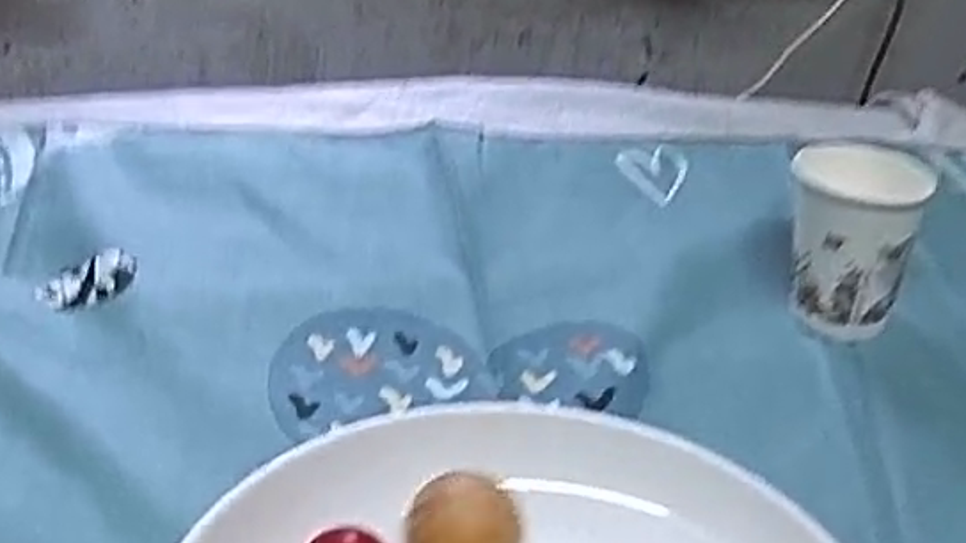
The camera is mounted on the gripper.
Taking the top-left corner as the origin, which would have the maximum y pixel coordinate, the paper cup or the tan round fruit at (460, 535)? the tan round fruit
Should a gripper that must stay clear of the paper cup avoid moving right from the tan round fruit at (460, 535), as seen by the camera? yes
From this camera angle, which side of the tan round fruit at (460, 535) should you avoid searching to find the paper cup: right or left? left
